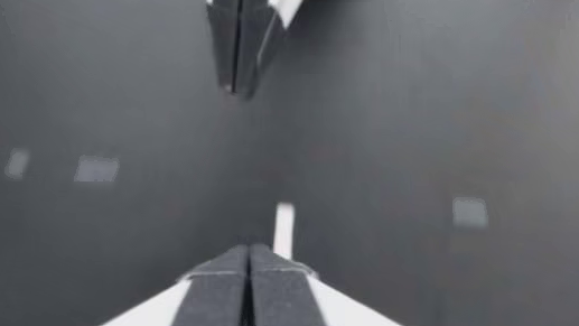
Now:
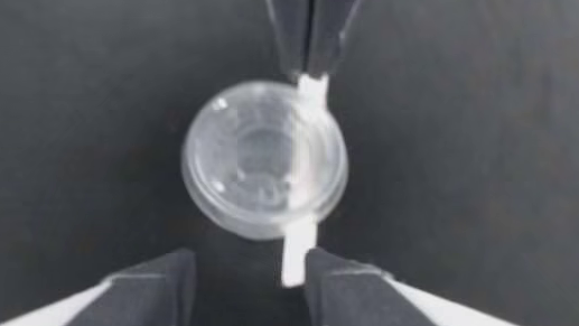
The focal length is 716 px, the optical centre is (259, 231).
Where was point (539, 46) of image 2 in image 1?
[432, 290]
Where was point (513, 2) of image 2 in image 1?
[413, 260]
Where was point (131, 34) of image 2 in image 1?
[156, 286]
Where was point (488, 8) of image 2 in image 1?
[397, 264]
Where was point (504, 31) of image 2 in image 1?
[408, 280]
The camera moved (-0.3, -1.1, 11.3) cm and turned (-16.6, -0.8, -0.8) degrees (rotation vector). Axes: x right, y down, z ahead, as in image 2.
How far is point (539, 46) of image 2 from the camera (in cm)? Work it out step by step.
In image 1: (432, 290)
Lens distortion: small
Corrected for the turn = (432, 290) rotated by (16.6, 0.8, 0.8) degrees = (447, 83)
Shift in x = 447 - 539 = -92 px
Pixels from centre = 447 - 259 = 188 px
Depth = (focal length × move right - pixels from centre × move ahead) / shift = (716 × (-0.3) - 188 × 11.3) / (-92) = (-214.8 - 2124.4) / (-92) = -2339.2 / (-92) = 25.4 cm
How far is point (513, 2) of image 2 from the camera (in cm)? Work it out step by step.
In image 1: (413, 260)
Lens distortion: small
Corrected for the turn = (413, 260) rotated by (16.6, 0.8, 0.8) degrees = (430, 51)
Shift in x = 430 - 513 = -83 px
Pixels from centre = 430 - 259 = 171 px
Depth = (focal length × move right - pixels from centre × move ahead) / shift = (716 × (-0.3) - 171 × 11.3) / (-83) = (-214.8 - 1932.3) / (-83) = -2147.1 / (-83) = 25.9 cm
